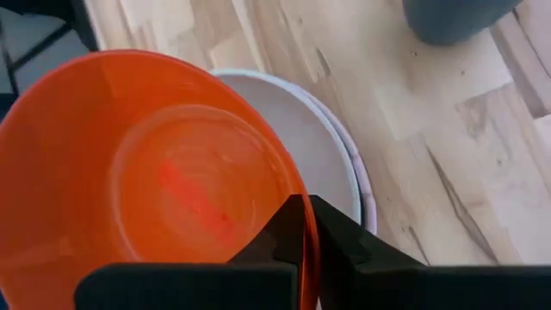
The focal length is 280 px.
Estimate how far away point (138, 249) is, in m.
0.14
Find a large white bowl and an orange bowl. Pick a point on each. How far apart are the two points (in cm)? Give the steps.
Large white bowl: pixel (280, 100), depth ≈ 14.8 cm
Orange bowl: pixel (150, 176), depth ≈ 13.5 cm
Gap across the image ≈ 7.5 cm
Depth gap = 14.8 - 13.5 = 1.3 cm
Total distance = sqrt(gap across the image^2 + depth gap^2) = sqrt(7.5^2 + 1.3^2) = 7.6 cm
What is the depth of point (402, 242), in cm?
23.0
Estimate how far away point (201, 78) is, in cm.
9.9
